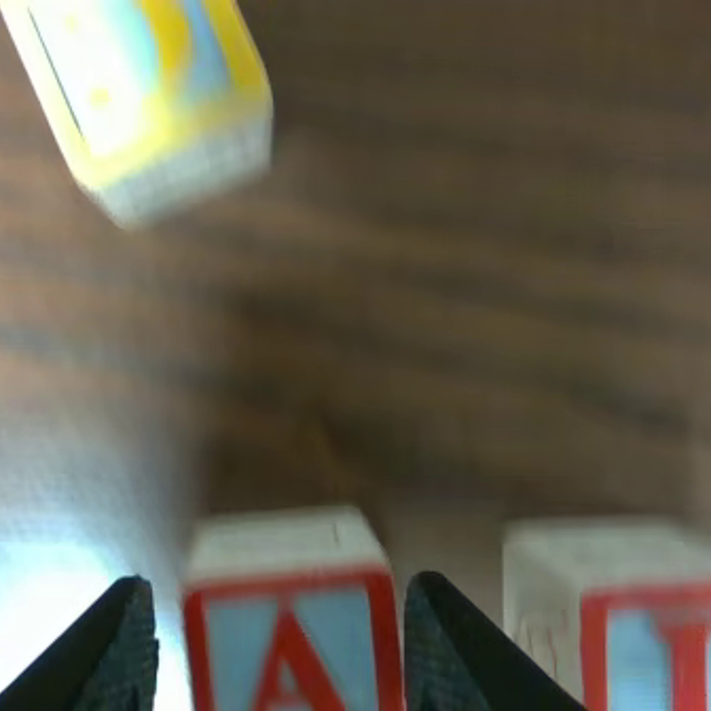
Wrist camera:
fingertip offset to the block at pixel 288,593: 0.003 m right, 0.005 m up and 0.001 m forward.
